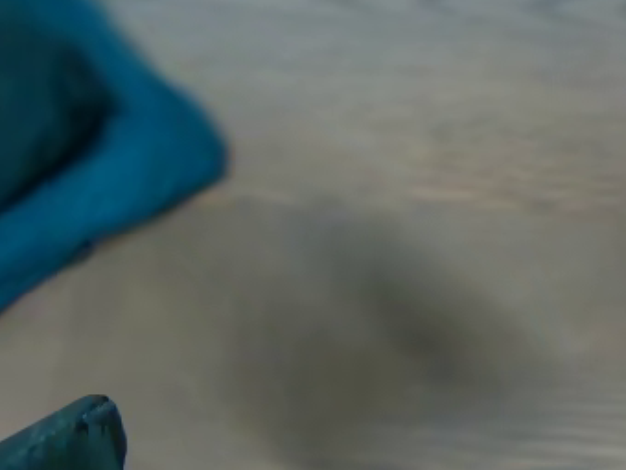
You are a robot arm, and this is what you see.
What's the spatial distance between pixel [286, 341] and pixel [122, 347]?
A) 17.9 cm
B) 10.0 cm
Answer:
B
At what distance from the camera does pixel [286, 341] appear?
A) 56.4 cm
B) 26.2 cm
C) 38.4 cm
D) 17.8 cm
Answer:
C
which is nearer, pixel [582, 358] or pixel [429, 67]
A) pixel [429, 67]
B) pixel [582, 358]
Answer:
B
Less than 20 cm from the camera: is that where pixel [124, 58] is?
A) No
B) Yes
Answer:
A
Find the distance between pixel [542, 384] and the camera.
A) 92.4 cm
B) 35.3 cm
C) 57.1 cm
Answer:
B
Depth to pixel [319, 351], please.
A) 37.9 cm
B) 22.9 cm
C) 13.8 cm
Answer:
A
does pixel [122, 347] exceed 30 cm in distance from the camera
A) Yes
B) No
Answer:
A
